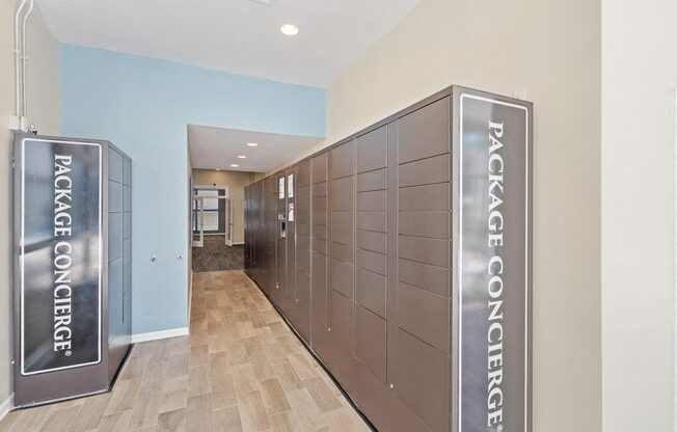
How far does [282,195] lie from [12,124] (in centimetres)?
260

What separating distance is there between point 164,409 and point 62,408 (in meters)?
0.78

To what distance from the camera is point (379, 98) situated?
3258 mm

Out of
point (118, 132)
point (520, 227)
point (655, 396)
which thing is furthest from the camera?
point (118, 132)

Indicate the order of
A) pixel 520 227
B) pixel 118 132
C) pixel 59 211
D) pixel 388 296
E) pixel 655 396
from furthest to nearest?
1. pixel 118 132
2. pixel 59 211
3. pixel 388 296
4. pixel 520 227
5. pixel 655 396

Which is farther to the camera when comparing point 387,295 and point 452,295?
point 387,295

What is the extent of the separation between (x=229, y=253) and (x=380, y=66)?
23.6 feet

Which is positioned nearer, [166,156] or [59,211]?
[59,211]

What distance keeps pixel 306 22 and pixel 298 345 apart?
11.0 feet

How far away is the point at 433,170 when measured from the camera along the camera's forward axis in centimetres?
155

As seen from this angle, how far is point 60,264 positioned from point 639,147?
3.58 metres

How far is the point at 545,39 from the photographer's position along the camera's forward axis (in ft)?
5.36

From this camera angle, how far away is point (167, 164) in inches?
147

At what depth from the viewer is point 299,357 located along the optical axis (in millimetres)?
3145

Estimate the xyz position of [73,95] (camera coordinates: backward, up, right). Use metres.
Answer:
(-3.35, 1.33, -2.92)

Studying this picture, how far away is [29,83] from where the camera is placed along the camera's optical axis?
2.62m

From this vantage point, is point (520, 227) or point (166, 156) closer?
point (520, 227)

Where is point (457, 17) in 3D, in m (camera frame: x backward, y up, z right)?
(-2.21, 1.45, 0.86)

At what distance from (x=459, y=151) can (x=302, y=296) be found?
2.63m

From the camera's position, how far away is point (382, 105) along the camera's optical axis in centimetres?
320

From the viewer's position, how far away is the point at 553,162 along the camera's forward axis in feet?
5.20

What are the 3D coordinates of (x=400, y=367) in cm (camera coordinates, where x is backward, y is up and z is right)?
(-184, -91, 37)

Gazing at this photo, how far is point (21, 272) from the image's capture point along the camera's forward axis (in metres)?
2.28
